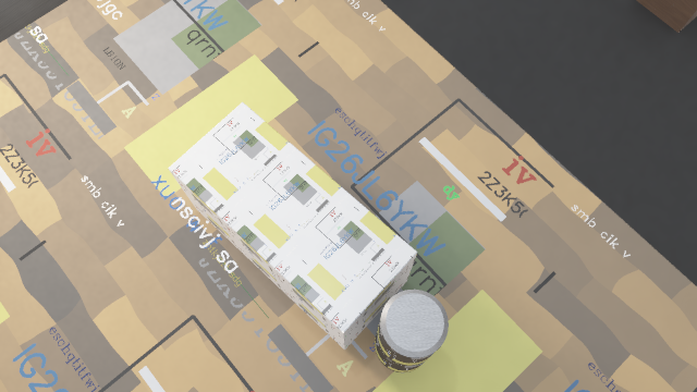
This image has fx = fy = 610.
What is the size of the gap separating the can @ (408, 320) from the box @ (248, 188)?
1 centimeter.
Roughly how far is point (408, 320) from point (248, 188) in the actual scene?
18 centimeters.
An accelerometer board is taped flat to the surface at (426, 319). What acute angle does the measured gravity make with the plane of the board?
90°.
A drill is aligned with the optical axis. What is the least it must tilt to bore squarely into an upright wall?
69°.
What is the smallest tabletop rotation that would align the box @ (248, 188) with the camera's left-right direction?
43°.
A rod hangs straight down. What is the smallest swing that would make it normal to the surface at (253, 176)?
0°.
